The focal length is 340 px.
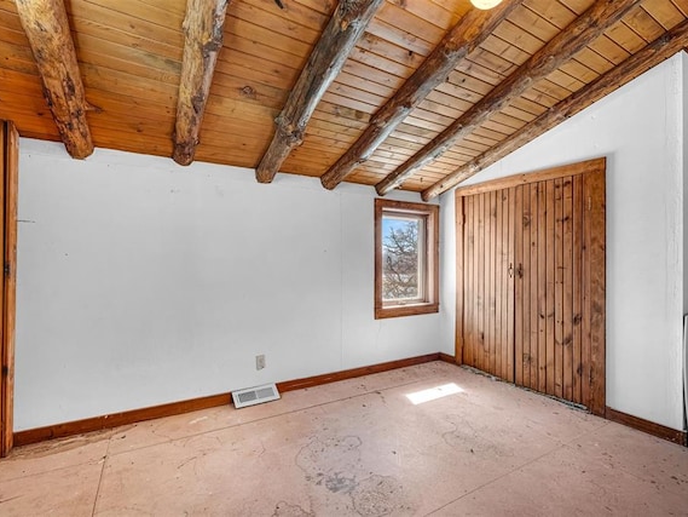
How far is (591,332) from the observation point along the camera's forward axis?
279 centimetres

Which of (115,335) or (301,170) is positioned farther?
(301,170)

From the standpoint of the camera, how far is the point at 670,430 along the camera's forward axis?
7.73 ft

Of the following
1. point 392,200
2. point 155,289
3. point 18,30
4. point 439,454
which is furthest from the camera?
point 392,200

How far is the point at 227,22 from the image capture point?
1.75 m

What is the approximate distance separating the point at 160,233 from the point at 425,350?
3.14 meters

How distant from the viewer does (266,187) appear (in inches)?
122

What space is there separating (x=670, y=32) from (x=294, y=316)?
11.3 ft

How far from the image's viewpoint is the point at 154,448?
222 cm

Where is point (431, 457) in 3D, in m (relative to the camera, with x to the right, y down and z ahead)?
(0.55, 1.27, 2.16)

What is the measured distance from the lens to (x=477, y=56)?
220cm

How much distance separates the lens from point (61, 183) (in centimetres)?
236

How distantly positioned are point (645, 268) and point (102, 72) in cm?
381

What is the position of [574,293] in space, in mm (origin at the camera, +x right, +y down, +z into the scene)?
(1981, 301, 2912)

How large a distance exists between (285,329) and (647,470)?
2.70 m

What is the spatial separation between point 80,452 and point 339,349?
85.1 inches

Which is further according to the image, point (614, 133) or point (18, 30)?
point (614, 133)

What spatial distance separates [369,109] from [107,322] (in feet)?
8.27

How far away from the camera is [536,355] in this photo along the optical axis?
10.5 ft

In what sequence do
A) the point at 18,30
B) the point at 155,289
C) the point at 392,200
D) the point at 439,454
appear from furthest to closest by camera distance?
the point at 392,200, the point at 155,289, the point at 439,454, the point at 18,30

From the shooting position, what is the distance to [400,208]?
396 centimetres

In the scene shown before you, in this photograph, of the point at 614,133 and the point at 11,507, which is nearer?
the point at 11,507

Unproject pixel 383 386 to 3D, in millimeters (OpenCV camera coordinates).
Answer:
(393, 1273, 3339)
